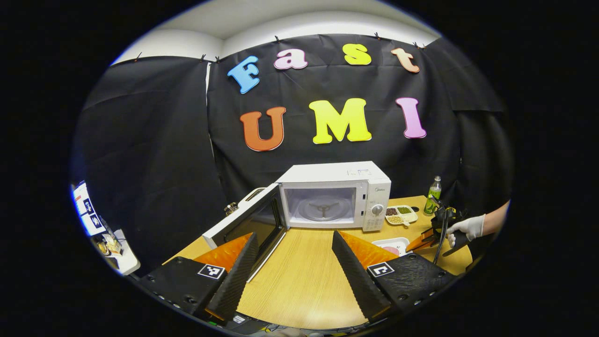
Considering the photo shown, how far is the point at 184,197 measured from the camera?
74.5 cm

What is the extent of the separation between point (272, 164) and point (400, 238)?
0.78 m

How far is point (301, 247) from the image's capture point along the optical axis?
46.0 centimetres

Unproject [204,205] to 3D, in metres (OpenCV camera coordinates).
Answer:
(-0.640, 0.264, 0.853)

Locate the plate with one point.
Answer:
(393,244)

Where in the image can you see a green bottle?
[432,196]

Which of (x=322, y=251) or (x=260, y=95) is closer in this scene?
(x=322, y=251)

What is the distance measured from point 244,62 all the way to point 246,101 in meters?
0.38

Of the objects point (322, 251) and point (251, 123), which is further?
point (251, 123)

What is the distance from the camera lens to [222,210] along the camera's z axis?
0.96 metres

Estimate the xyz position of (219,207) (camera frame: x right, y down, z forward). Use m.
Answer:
(-0.563, 0.293, 0.942)

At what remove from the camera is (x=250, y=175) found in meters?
0.92

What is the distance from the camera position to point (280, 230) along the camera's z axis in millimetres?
514

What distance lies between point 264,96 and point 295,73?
0.855ft

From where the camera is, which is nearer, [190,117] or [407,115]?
[407,115]

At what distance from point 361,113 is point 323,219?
2.189 feet

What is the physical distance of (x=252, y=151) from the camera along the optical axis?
0.89 m

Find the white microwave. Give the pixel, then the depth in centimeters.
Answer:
(334, 196), 67.4 centimeters

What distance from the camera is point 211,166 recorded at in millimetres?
899

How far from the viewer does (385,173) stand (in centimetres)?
75.7
